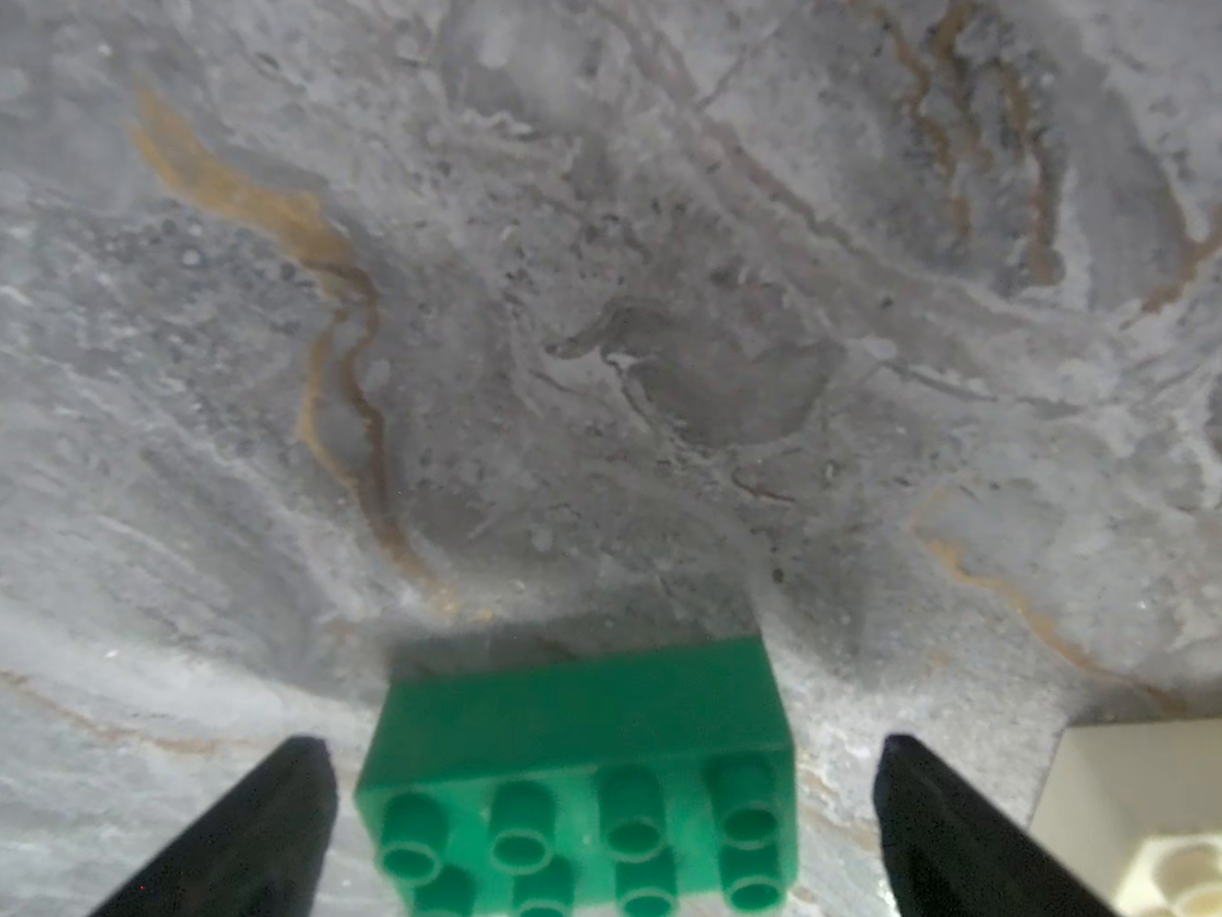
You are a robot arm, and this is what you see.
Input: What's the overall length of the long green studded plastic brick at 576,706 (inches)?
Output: 2.5
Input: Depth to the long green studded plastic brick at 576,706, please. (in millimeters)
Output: 97
